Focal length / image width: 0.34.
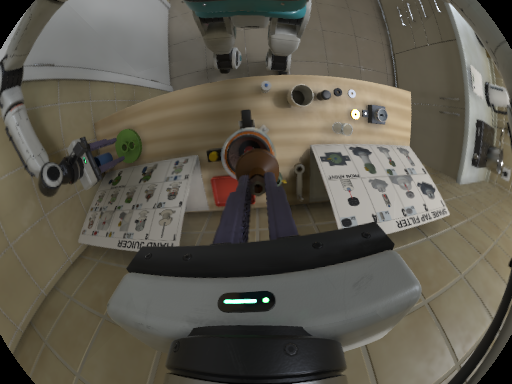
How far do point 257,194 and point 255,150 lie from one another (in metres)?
0.074

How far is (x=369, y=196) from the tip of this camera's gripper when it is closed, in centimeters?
32.1

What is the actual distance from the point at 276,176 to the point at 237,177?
55 mm

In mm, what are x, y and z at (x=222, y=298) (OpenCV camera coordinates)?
(-11, 36, 51)

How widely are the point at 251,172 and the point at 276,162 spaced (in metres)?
0.041

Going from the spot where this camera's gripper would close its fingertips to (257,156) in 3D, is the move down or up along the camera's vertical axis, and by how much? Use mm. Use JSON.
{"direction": "up", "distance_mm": 37}

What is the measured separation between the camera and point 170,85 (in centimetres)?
109.2

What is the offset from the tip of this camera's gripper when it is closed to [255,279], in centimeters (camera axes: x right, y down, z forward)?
(-0.2, 4.2, -15.0)

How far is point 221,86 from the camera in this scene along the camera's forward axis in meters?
0.429

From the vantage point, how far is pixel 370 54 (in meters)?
0.936

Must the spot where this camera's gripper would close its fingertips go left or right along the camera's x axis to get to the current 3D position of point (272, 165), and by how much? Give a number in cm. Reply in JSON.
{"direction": "right", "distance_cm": 2.0}

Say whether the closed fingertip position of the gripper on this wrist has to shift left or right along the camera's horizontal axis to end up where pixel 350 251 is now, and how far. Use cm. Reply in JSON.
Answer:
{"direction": "right", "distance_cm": 3.6}

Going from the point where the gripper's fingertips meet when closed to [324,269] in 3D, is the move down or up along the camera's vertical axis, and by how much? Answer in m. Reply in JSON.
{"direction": "down", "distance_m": 0.038}

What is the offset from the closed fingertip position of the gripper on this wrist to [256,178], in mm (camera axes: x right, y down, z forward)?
(-2, -5, -12)

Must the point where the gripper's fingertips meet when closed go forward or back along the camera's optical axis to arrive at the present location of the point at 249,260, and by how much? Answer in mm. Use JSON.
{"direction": "back", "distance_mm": 140}

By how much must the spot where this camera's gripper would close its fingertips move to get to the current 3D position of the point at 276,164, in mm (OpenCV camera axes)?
(26, -27, 31)

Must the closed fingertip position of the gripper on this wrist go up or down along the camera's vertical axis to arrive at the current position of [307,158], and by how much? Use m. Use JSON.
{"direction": "up", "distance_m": 0.092}

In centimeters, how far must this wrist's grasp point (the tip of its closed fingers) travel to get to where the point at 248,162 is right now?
4.1

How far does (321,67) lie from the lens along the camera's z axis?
103.6 cm

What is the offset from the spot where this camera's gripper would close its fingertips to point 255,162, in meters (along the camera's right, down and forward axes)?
(-0.003, -0.029, 0.024)
